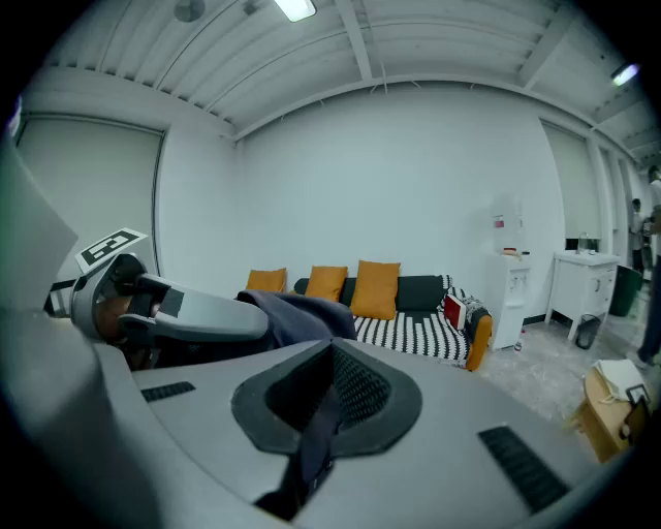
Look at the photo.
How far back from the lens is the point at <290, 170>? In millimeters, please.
1693 millimeters
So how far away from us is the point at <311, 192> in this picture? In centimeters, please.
163.9 centimeters
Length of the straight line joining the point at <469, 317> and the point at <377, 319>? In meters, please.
0.674 meters
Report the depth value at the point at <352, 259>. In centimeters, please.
156.6 centimeters
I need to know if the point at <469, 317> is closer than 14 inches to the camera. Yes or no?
no
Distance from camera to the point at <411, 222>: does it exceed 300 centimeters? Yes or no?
no
